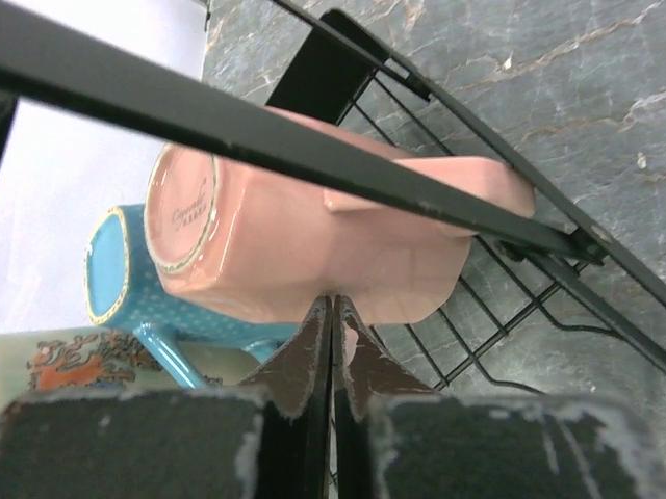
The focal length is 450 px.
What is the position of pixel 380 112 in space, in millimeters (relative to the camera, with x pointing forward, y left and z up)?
(269, -28, 82)

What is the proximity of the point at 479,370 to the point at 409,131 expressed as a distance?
0.438 ft

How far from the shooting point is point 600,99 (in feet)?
0.614

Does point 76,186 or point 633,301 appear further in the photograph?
point 76,186

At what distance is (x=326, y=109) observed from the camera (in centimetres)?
24.2

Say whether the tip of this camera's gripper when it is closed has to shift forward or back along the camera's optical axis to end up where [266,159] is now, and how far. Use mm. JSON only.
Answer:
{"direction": "back", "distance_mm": 96}

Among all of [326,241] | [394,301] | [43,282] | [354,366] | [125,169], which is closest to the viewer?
[354,366]

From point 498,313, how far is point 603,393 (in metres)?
0.052

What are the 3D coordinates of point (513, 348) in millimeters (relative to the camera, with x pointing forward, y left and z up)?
(201, -81, -45)

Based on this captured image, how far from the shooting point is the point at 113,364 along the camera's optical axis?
22.1 cm

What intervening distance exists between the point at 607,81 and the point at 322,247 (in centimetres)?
14.7

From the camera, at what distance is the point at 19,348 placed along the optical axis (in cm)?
20.5

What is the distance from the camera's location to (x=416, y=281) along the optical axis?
0.521 feet

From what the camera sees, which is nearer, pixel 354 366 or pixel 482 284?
pixel 354 366

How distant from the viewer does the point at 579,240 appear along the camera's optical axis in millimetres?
132

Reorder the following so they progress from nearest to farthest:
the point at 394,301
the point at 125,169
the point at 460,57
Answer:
the point at 394,301 → the point at 460,57 → the point at 125,169

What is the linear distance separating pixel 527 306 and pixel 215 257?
141mm

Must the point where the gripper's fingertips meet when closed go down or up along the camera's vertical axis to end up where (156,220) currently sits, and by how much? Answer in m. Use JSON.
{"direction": "up", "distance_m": 0.028}

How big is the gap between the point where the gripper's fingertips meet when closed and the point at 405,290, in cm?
2.8

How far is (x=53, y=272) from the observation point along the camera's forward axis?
41.8cm

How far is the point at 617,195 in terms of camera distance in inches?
7.04

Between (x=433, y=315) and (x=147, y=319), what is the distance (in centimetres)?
13.7

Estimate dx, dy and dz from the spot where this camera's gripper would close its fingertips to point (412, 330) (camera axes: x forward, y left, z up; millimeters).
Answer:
(89, -43, -24)

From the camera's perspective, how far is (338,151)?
6.6cm

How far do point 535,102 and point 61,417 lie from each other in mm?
222

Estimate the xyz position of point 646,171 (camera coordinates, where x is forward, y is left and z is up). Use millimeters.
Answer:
(173, -122, 31)
